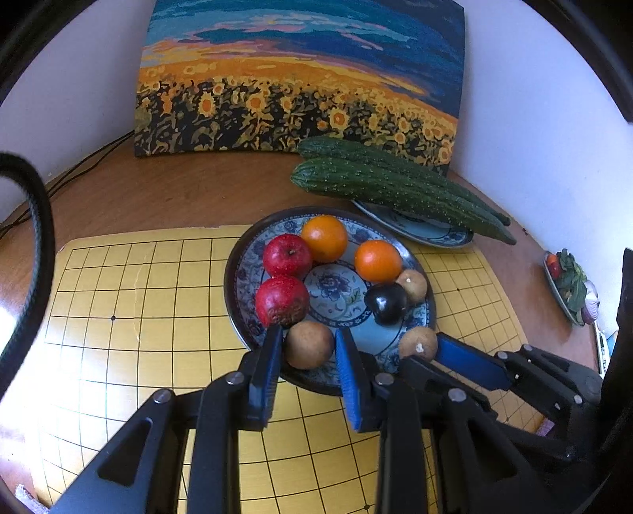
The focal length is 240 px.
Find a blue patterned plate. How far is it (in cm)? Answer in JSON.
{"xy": [423, 316], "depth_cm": 15.9}
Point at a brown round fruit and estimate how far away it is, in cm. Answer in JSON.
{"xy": [309, 345], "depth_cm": 11.3}
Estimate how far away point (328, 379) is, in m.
0.123
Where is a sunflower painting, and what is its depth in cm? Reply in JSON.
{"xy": [293, 87], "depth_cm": 24.4}
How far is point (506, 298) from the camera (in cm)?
20.9
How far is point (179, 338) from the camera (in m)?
0.129
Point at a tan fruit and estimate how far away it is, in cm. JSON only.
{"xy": [413, 285], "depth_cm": 15.5}
